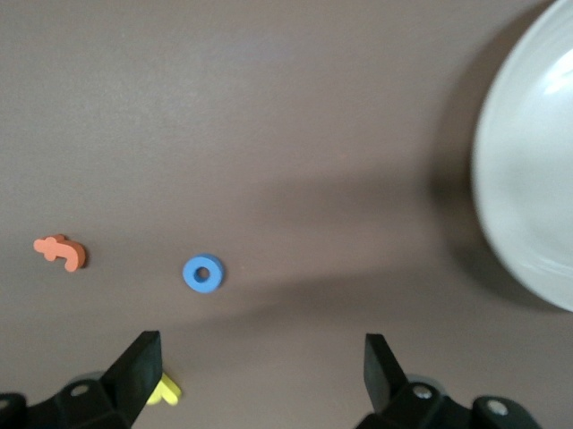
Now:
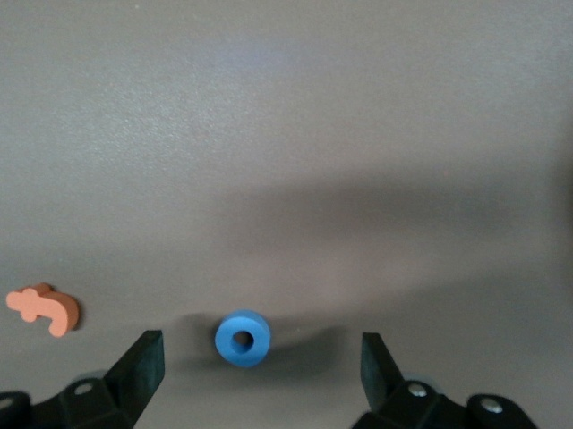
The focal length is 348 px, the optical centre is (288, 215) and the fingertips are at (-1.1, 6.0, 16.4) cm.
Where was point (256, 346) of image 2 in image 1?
[211, 278]
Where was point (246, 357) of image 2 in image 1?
[204, 285]
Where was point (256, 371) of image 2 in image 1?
[212, 297]
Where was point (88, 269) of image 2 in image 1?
[91, 224]
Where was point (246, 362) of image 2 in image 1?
[204, 289]
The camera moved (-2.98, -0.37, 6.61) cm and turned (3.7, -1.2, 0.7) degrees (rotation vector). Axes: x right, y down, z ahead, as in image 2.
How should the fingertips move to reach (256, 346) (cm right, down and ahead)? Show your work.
In image 1: (211, 278)
Lens distortion: small
With the camera's turn undone = (211, 278) rotated by (-3.7, 1.2, -0.7) degrees = (219, 302)
Parallax in y = 302 - 346 = -44 px
Pixels from centre = 302 - 215 = 87 px
Depth = (focal length * move down - pixels from centre * move ahead) / parallax = (348 * (-0.37) - 87 * 6.61) / (-44) = (-128.76 - 575.07) / (-44) = -703.83 / (-44) = 16.0 cm
Right of the camera = (x - centre x) * depth / focal length = (256 - 288) * 16.0 / 348 = -1.5 cm
Down from the camera = (y - centre y) * depth / focal length = (346 - 215) * 16.0 / 348 = 6.0 cm
Offset = (right, down, depth) - fingertips = (-1.5, 6.0, 16.0) - (-1.1, 6.0, 16.4) = (-0.4, 0.0, -0.4) cm
Would the fingertips close on that exact spot? yes
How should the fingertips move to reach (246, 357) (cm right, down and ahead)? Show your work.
In image 1: (204, 285)
Lens distortion: small
With the camera's turn undone = (204, 285) rotated by (-3.7, 1.2, -0.7) degrees = (211, 309)
Parallax in y = 309 - 357 = -48 px
Pixels from centre = 309 - 215 = 94 px
Depth = (focal length * move down - pixels from centre * move ahead) / parallax = (348 * (-0.37) - 94 * 6.61) / (-48) = (-128.76 - 621.34) / (-48) = -750.1 / (-48) = 15.6 cm
Right of the camera = (x - centre x) * depth / focal length = (246 - 288) * 15.6 / 348 = -1.9 cm
Down from the camera = (y - centre y) * depth / focal length = (357 - 215) * 15.6 / 348 = 6.4 cm
Offset = (right, down, depth) - fingertips = (-1.9, 6.4, 15.6) - (-1.1, 6.0, 16.4) = (-0.8, 0.4, -0.8) cm
Would the fingertips close on that exact spot? yes
